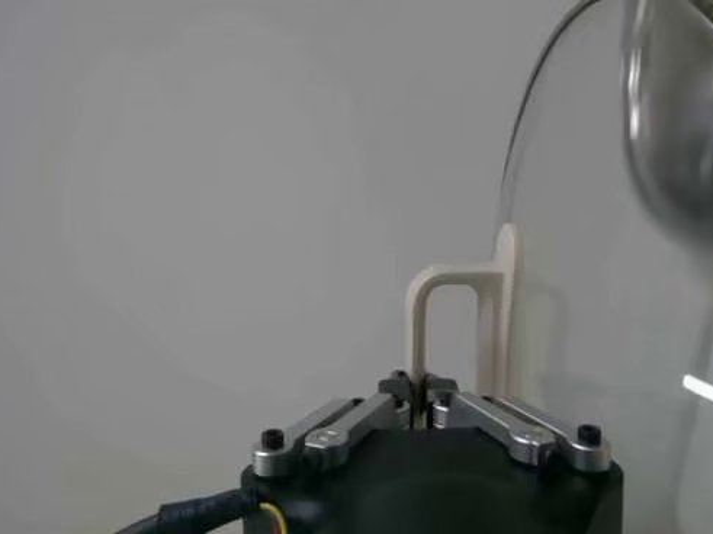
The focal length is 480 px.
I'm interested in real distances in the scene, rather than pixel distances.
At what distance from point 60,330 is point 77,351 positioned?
0.037m

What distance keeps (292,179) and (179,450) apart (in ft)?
1.391

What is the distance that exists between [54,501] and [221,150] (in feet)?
1.960

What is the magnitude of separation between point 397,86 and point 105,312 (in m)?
0.481

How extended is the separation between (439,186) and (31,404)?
0.654 meters

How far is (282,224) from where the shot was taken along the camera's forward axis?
0.599m

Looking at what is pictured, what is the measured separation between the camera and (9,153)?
24.67 inches

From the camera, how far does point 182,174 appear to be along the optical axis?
0.606 m

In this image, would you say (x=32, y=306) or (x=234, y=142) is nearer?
(x=234, y=142)

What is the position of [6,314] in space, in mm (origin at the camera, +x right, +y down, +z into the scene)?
(-477, 65, 683)

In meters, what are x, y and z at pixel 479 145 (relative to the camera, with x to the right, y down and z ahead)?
(0.142, -0.139, 0.538)

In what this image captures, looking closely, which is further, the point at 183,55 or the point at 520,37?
the point at 183,55

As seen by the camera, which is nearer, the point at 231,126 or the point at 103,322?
the point at 231,126

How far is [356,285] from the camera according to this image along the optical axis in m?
0.600

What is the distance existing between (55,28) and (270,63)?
0.261 meters

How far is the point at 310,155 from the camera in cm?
57.5

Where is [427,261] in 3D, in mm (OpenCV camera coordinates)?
(88, -6, 578)

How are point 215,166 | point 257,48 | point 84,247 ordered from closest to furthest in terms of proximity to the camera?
point 257,48 < point 215,166 < point 84,247

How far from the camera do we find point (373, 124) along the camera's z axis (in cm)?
55.3

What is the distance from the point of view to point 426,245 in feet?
1.882

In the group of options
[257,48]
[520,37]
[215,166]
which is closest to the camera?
[520,37]

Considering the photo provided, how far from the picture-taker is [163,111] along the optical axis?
59.2cm

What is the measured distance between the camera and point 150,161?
1.998 ft
